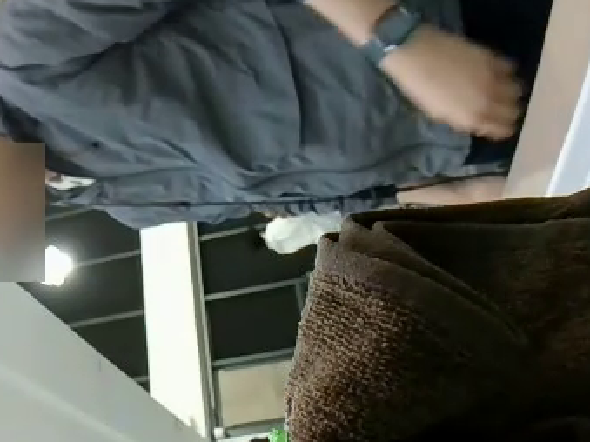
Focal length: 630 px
1. Can you tell me which is farther away, the brown cloth near (512, 369) or the spot at (272, 60)? Answer in JSON.
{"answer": "spot at (272, 60)"}
2. Can you tell me which is farther away, the spot at (127, 263) or the spot at (110, 375)? Answer in JSON.
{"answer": "spot at (127, 263)"}
3. Need depth of the spot at (192, 392) from the camera. Report lengths in m. Answer in JSON.
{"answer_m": 5.89}
